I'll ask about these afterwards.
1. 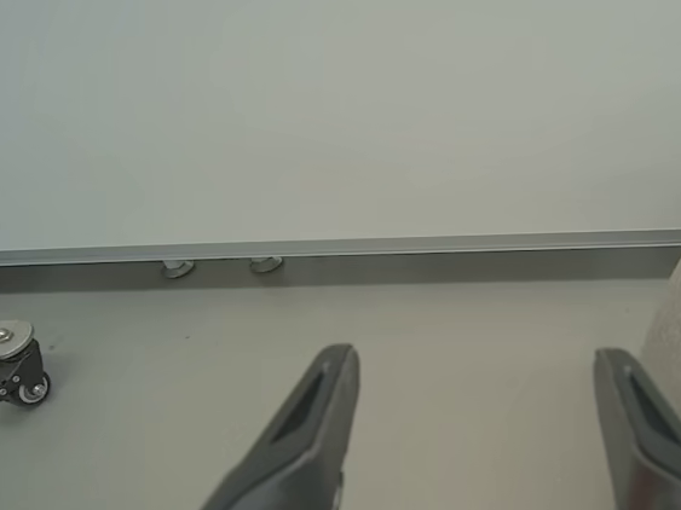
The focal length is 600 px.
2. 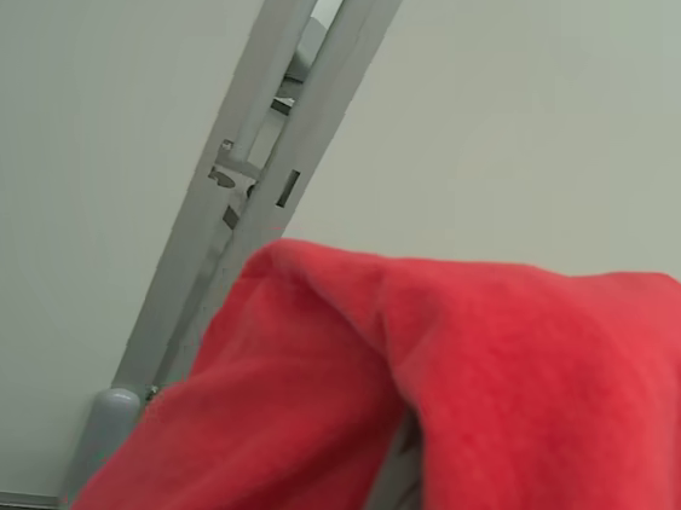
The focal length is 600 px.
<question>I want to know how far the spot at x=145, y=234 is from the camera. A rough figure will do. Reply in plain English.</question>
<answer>Close to 528 millimetres.</answer>
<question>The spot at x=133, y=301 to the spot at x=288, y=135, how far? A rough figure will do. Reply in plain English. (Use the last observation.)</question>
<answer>Looks like 200 millimetres.</answer>
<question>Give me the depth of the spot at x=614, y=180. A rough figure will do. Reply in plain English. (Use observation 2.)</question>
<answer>I'd estimate 580 millimetres.</answer>
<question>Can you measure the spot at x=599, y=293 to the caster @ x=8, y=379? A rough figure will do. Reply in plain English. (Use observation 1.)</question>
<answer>Just about 576 millimetres.</answer>
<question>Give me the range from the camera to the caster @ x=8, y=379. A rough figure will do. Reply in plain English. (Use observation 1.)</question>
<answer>Around 599 millimetres.</answer>
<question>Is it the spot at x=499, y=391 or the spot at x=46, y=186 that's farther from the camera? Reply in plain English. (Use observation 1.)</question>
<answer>Farther: the spot at x=46, y=186</answer>
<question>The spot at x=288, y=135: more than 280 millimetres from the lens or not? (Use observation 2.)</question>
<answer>Yes.</answer>
